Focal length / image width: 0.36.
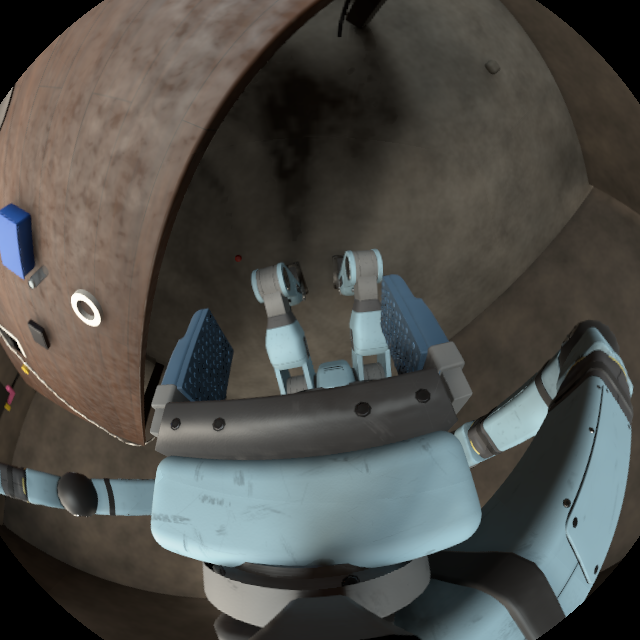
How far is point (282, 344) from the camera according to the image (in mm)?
801

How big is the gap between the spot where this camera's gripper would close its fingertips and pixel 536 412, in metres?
0.38

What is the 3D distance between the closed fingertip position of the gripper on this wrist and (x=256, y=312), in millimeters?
1436

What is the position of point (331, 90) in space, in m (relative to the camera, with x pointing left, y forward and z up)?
(-0.051, 0.669, 1.013)

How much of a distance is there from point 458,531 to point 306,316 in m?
1.55

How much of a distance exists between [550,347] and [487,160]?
52.72 inches

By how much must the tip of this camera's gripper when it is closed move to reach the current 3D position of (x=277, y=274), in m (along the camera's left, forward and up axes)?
(0.135, 0.655, 0.156)

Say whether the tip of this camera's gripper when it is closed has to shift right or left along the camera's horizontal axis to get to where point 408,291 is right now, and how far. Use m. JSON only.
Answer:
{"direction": "right", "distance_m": 0.054}

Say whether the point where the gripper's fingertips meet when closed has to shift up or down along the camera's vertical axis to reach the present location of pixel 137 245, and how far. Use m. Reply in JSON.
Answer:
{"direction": "up", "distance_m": 0.149}

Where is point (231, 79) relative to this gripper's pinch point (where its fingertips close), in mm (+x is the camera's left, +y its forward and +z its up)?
(118, 60, 352)

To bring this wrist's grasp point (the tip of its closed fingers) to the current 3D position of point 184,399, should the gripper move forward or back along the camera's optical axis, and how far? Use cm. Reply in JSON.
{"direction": "back", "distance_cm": 4.6}

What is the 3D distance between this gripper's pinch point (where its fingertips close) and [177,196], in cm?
37.4

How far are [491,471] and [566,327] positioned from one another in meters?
1.18

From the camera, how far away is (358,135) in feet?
2.73

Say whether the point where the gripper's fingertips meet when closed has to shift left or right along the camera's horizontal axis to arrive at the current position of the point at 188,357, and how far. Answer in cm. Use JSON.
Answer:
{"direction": "left", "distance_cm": 4.8}

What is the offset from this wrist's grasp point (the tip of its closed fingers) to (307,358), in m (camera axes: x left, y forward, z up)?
(0.035, 0.730, -0.145)

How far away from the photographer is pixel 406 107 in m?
0.72

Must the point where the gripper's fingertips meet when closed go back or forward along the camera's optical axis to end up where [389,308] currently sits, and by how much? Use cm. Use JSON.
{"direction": "back", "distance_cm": 2.0}

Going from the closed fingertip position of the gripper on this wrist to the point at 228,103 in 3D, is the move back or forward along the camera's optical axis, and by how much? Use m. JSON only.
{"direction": "forward", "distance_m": 0.102}

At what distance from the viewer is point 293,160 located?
90.1 cm
